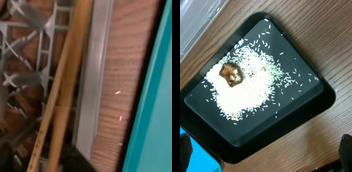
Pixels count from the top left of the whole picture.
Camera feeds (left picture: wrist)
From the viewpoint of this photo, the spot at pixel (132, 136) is twenty-three centimetres away.
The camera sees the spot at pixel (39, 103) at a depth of twenty-three centimetres.
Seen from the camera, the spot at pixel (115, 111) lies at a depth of twenty-four centimetres.
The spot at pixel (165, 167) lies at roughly twenty-four centimetres from the camera.
